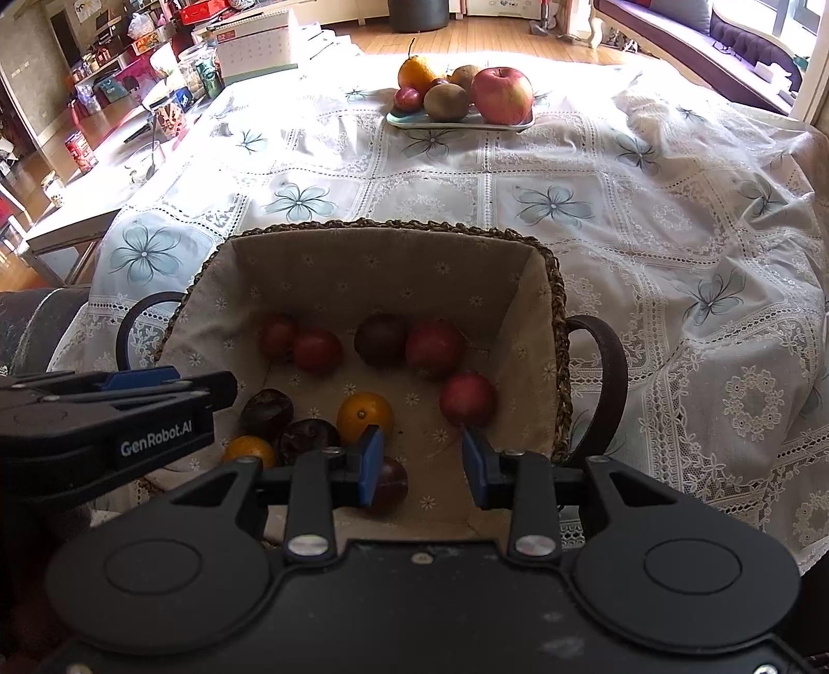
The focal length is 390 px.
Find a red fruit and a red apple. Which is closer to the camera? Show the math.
Red fruit: at (436, 345), depth ≈ 25.1 cm
Red apple: at (502, 92), depth ≈ 36.2 cm
Comparison: 25.1 < 36.2
Answer: red fruit
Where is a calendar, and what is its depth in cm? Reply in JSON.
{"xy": [260, 40], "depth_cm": 70.5}
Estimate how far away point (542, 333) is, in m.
0.19
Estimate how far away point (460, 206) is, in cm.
36.0
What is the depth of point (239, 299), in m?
0.26
